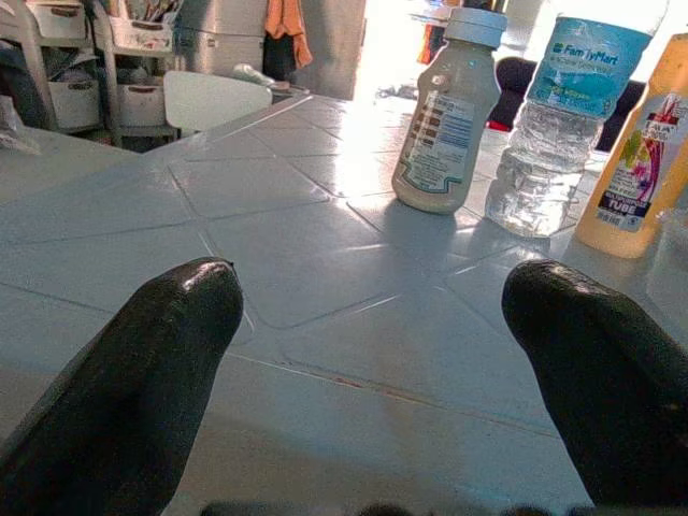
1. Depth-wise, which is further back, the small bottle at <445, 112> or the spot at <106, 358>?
The small bottle at <445, 112>
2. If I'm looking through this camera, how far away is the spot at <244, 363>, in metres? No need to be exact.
0.16 m
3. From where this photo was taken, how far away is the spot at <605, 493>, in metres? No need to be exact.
0.07 m
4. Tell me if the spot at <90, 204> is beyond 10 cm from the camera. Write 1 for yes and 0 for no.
1
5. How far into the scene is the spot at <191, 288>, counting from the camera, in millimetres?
79 mm
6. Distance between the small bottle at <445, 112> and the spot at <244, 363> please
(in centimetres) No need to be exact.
22 cm
